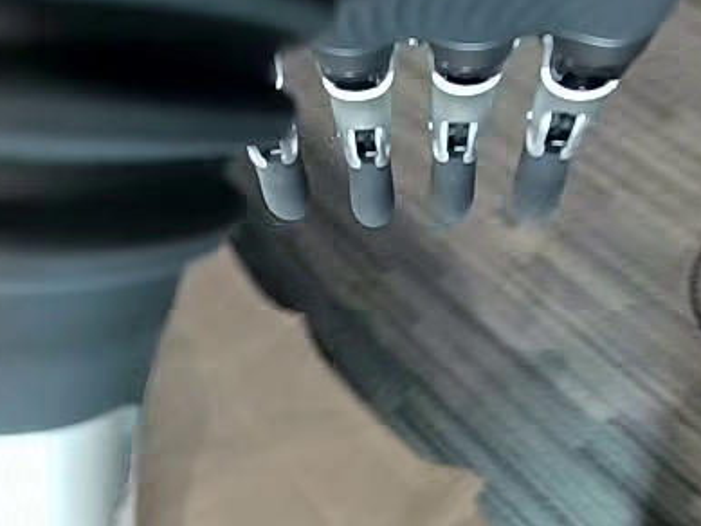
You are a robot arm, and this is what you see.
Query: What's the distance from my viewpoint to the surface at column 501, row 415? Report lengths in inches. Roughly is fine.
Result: 32 in or so.
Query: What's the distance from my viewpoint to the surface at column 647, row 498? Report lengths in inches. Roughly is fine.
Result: 28 in or so.
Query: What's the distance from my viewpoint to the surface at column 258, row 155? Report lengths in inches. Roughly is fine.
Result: 6 in or so.
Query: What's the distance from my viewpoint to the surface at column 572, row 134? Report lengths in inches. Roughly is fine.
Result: 6 in or so.
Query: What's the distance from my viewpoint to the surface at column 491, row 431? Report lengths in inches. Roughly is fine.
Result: 32 in or so.
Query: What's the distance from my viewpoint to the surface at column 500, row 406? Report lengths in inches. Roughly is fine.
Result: 32 in or so.
